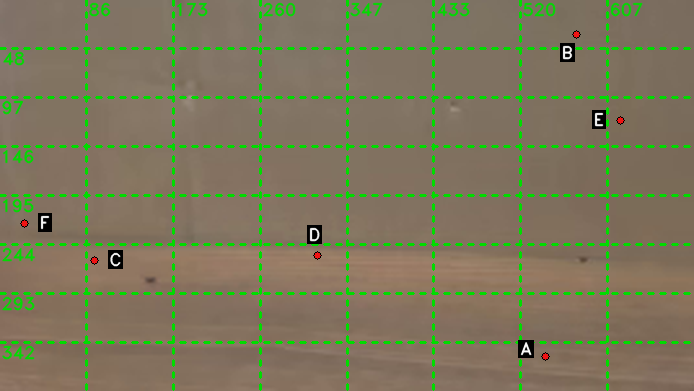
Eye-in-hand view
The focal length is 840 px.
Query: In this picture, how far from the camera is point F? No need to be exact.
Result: 67 centimetres
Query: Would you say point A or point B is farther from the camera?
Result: Point B
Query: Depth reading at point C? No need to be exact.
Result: 62 centimetres
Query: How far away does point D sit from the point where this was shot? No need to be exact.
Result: 63 centimetres
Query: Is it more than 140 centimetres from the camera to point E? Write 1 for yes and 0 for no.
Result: 0
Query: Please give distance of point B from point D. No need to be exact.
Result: 24 centimetres
